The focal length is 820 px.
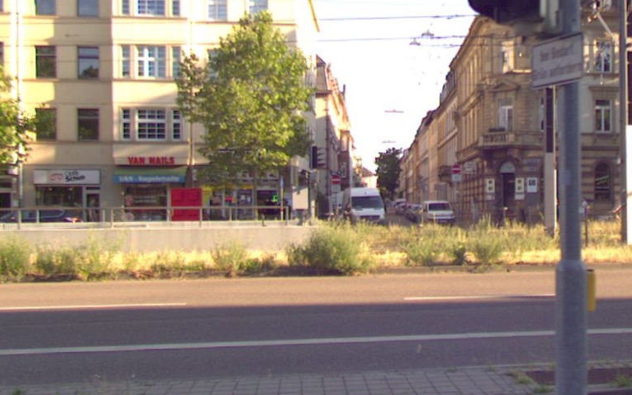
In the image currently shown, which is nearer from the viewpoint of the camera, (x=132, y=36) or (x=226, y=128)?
(x=226, y=128)

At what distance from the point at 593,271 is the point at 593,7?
12.1 metres

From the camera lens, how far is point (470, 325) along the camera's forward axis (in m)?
9.33

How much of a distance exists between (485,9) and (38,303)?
957 cm

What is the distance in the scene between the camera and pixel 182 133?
47.4 meters

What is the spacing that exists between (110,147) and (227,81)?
10.1 metres

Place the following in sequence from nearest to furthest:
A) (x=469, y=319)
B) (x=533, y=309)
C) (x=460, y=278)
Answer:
(x=469, y=319) → (x=533, y=309) → (x=460, y=278)

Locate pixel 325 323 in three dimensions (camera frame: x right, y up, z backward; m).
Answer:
(0.14, -1.46, -9.82)

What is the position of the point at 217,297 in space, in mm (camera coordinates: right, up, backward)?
(-1426, -1453, -12457)

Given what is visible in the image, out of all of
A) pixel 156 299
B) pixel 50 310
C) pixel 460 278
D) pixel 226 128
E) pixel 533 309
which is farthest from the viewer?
pixel 226 128

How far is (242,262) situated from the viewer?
14790mm

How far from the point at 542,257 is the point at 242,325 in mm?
10551

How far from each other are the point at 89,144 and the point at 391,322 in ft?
135

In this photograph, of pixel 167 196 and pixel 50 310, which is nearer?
pixel 50 310

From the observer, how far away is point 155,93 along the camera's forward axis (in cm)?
4742

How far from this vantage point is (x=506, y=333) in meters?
8.54

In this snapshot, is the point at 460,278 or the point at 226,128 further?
the point at 226,128

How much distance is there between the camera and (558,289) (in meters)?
12.5

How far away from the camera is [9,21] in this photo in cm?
4744

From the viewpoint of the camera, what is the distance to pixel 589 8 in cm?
367

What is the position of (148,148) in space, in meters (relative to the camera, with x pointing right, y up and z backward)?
(-9.12, 2.65, -47.40)

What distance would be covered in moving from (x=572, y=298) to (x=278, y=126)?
2953 cm

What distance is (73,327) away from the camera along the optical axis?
996cm
